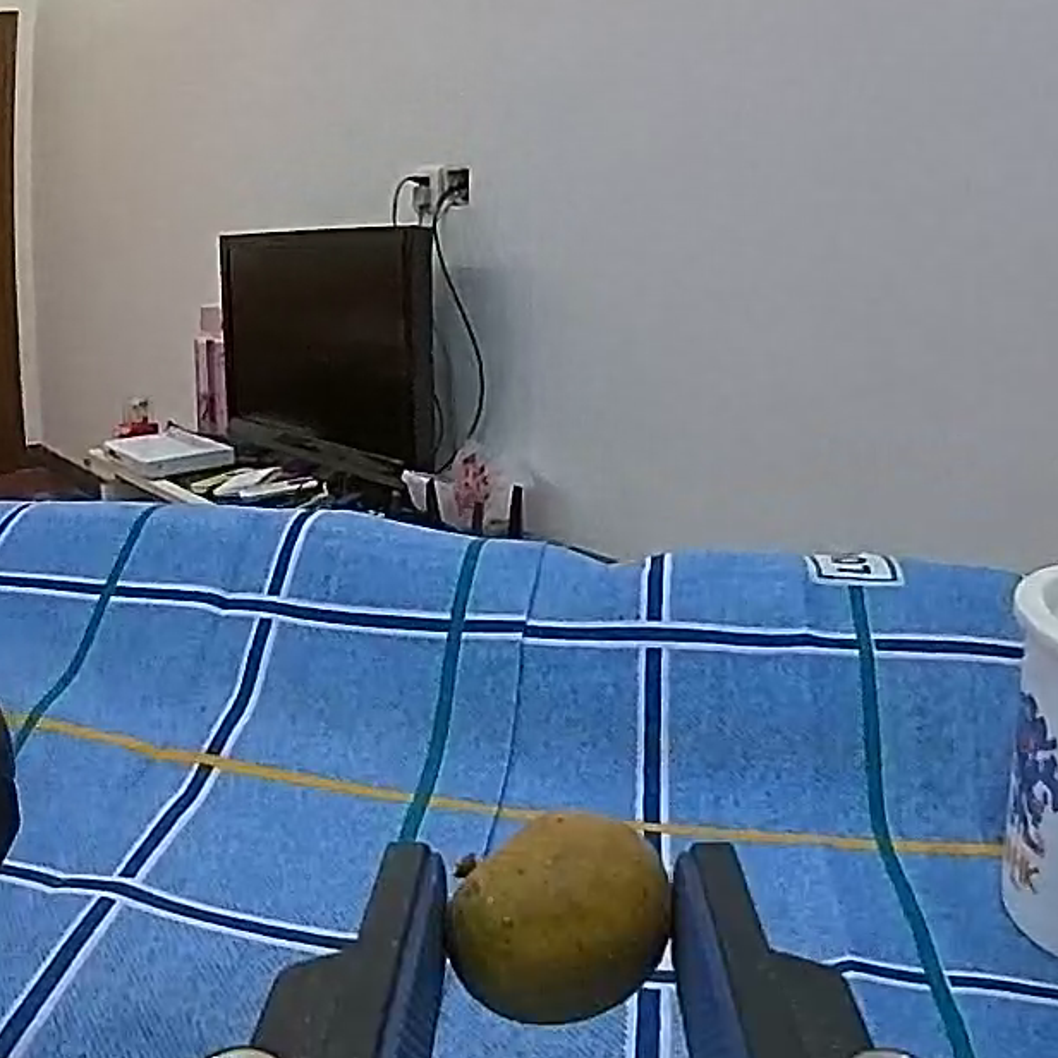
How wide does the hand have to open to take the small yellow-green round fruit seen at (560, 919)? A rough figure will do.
27 mm
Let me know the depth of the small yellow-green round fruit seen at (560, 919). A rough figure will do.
112 mm
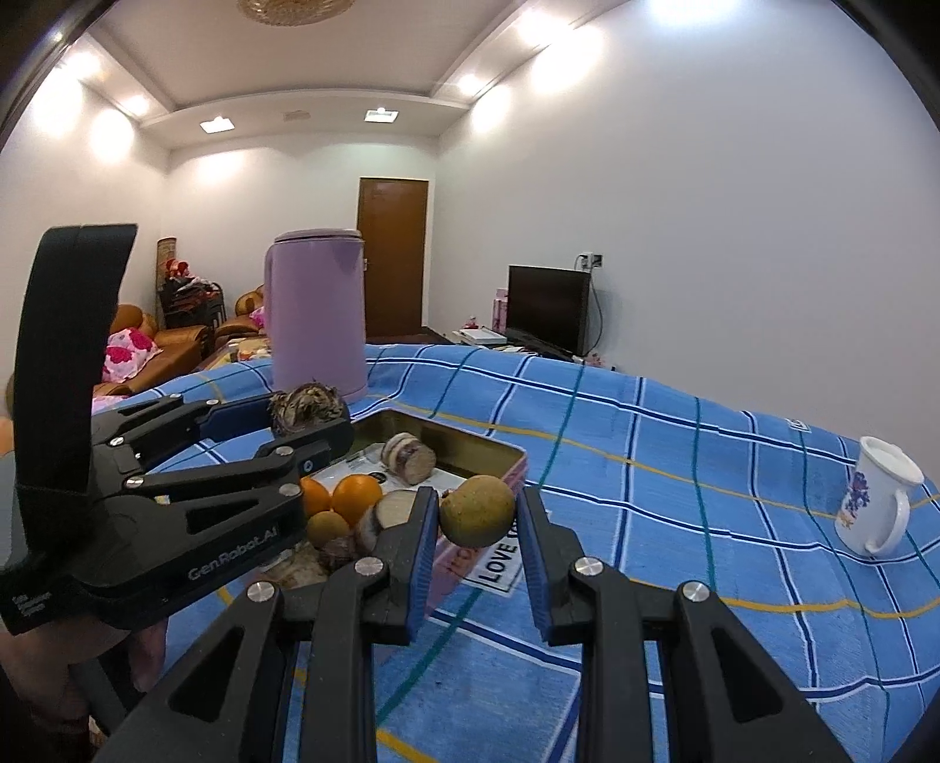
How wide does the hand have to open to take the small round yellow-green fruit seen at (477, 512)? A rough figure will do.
27 mm
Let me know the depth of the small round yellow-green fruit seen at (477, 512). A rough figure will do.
113 mm
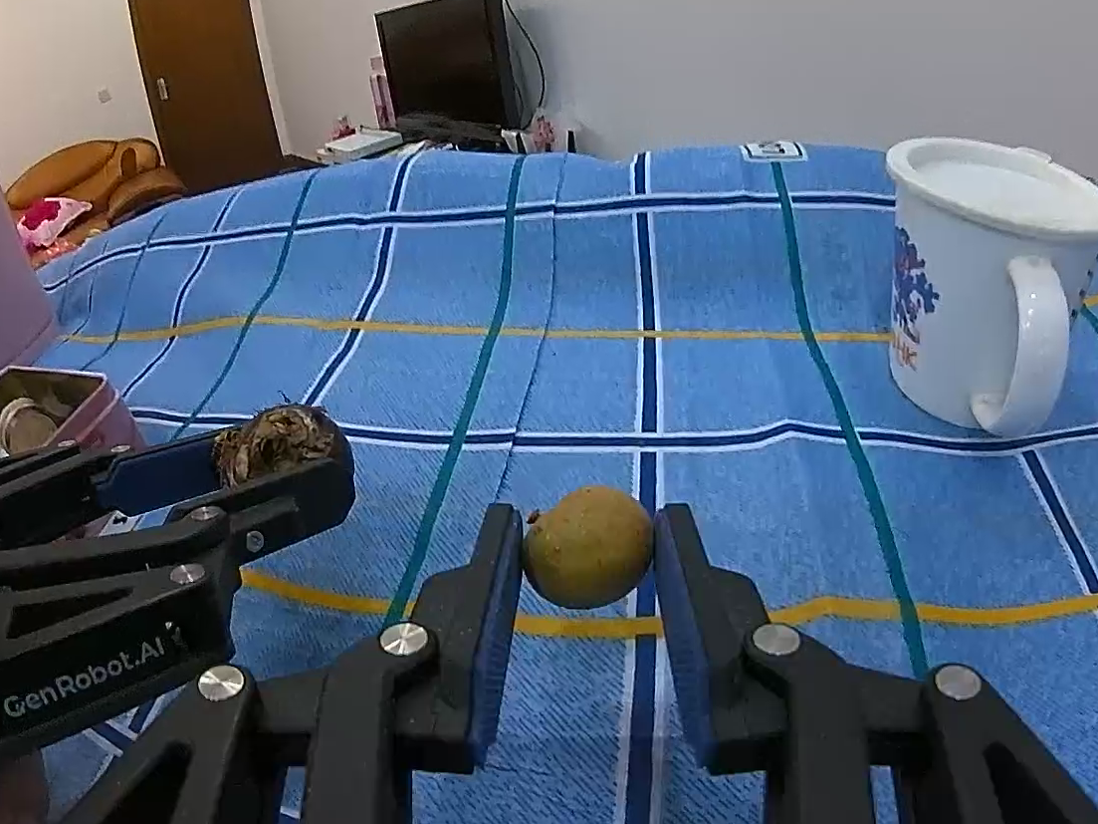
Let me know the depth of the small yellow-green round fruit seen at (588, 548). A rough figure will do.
112 mm
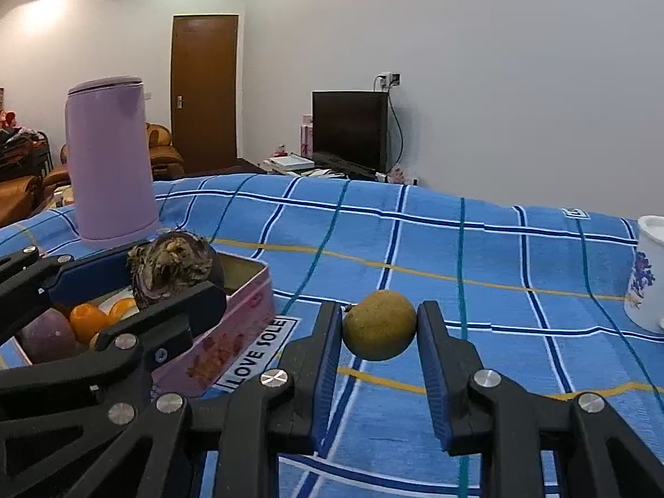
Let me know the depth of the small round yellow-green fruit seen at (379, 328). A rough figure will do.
112 mm
